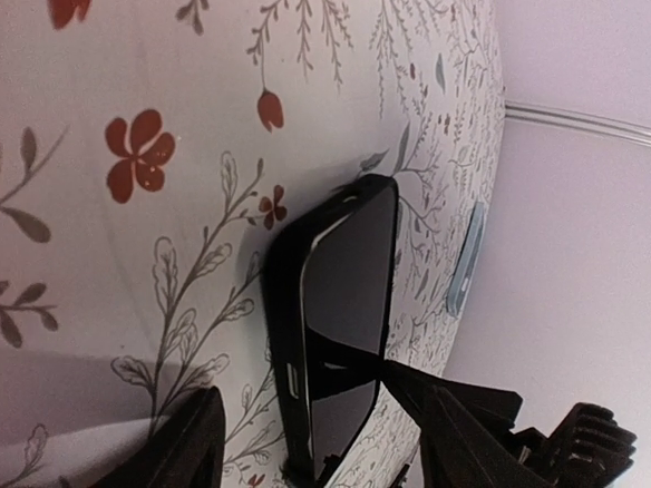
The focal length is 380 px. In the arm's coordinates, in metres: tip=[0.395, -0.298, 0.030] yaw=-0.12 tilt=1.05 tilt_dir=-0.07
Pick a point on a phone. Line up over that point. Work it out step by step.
Phone: pixel (328, 270)
Spot straight below the gripper: (243, 370)
Error right in the picture ≈ 0.029 m
Error up in the picture ≈ 0.024 m
Picture right, in the arm's axes = (cos(yaw), sin(yaw)) = (cos(-0.12), sin(-0.12)) = (0.993, -0.120)
Picture up, in the arm's axes = (-sin(yaw), cos(yaw)) = (0.120, 0.993)
Move = error right × picture right + error up × picture up = 0.029 × (0.993, -0.120) + 0.024 × (0.120, 0.993) = (0.032, 0.020) m
Goal = tip + move = (0.395, -0.298) + (0.032, 0.020) = (0.427, -0.278) m
Length of the move = √(0.032² + 0.020²) = 0.038 m
Lined up already (within 0.02 m)? 0.038 ≥ 0.02, so no
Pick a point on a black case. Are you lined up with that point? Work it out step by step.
Black case: pixel (285, 260)
Spot straight below the gripper: (243, 370)
Error right in the picture ≈ 0.015 m
Error up in the picture ≈ 0.033 m
Picture right, in the arm's axes = (cos(yaw), sin(yaw)) = (cos(-0.12), sin(-0.12)) = (0.993, -0.120)
Picture up, in the arm's axes = (-sin(yaw), cos(yaw)) = (0.120, 0.993)
Move = error right × picture right + error up × picture up = 0.015 × (0.993, -0.120) + 0.033 × (0.120, 0.993) = (0.019, 0.031) m
Goal = tip + move = (0.395, -0.298) + (0.019, 0.031) = (0.414, -0.267) m
Length of the move = √(0.019² + 0.031²) = 0.036 m
Lined up (within 0.02 m)? 0.036 ≥ 0.02, so no
